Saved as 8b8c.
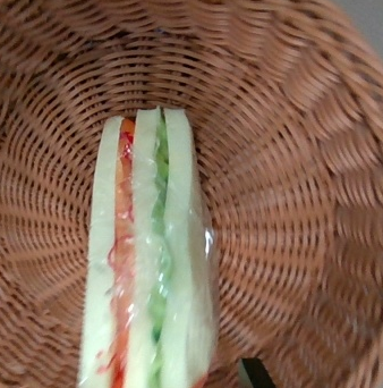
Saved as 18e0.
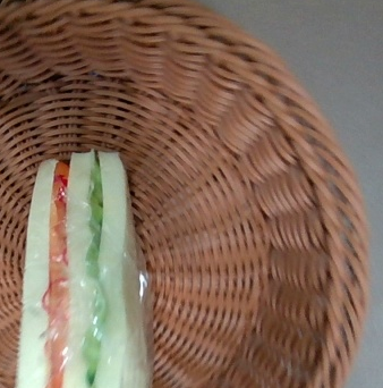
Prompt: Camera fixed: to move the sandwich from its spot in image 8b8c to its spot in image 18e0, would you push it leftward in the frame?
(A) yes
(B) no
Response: A

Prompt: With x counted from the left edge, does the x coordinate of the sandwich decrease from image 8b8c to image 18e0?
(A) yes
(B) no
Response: A

